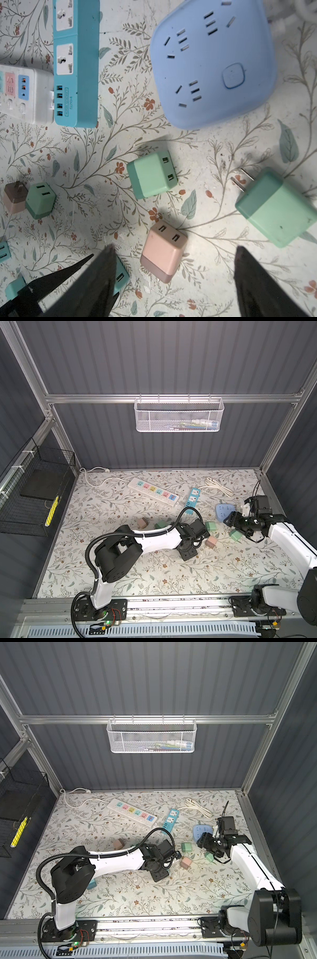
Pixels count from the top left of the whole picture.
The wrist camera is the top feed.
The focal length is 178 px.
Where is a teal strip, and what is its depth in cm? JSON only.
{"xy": [77, 62], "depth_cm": 21.5}
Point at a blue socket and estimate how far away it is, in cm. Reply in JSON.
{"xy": [214, 62], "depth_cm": 14.2}
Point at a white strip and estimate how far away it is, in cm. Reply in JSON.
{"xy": [5, 87], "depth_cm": 30.1}
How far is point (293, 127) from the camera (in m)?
0.147
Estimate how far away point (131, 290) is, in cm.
25.2
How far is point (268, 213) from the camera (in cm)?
13.7
